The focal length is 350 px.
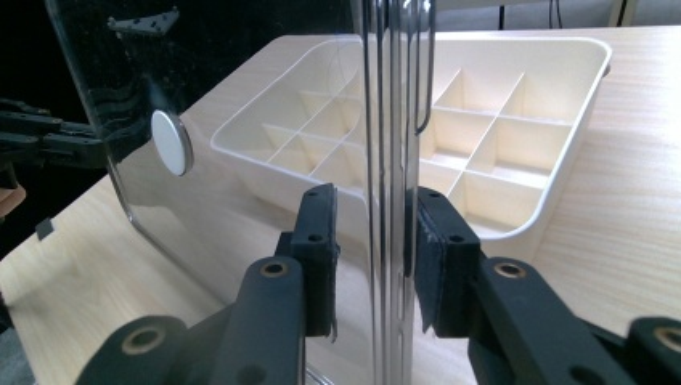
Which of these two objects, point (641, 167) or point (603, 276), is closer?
point (603, 276)

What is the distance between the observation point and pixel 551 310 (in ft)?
0.193

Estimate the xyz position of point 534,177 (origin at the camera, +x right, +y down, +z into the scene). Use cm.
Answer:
(15.7, -1.2, 28.1)

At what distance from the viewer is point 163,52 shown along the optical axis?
6.97 inches

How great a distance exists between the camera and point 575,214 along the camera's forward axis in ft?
0.815

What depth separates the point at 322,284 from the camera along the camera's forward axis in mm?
77

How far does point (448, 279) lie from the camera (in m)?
0.075

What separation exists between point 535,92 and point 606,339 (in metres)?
0.295

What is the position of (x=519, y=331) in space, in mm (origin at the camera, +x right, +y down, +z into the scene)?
(28, 22, 54)

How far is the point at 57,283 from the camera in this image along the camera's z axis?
394mm

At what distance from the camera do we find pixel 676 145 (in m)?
0.261

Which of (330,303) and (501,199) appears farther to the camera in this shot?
(501,199)

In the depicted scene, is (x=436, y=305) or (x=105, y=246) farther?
(x=105, y=246)

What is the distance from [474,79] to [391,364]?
30.4 centimetres

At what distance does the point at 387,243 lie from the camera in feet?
0.269

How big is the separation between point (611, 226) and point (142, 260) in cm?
42.1

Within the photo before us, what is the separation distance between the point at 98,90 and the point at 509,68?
0.326m

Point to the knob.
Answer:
(171, 141)
